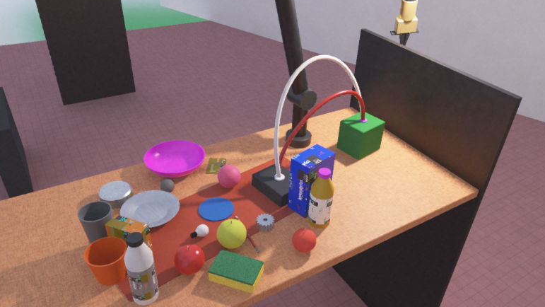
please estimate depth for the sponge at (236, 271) approx. 0.949 metres
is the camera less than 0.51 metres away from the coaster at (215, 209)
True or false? false
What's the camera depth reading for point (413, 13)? approx. 1.446 metres
